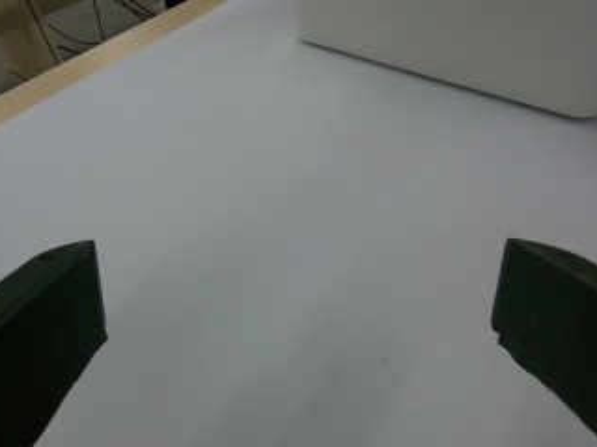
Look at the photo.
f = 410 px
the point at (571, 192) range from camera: 0.260 metres.
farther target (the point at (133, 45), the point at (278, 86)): The point at (133, 45).
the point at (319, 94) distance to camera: 0.342 metres.
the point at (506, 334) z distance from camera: 0.097 metres.
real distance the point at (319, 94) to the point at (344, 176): 0.103 metres.
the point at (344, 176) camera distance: 0.274 metres.
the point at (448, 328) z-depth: 0.201 metres.
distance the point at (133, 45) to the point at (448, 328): 0.454 metres.
